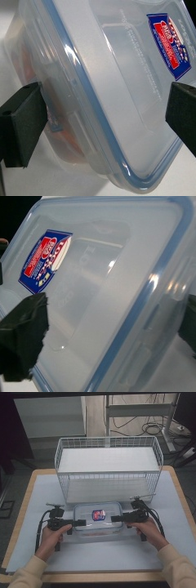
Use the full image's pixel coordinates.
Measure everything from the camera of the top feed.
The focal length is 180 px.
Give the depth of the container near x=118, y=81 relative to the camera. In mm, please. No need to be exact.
88
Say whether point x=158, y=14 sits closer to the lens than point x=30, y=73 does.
No.
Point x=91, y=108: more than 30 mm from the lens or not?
Yes.
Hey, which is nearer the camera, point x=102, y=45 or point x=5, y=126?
point x=5, y=126
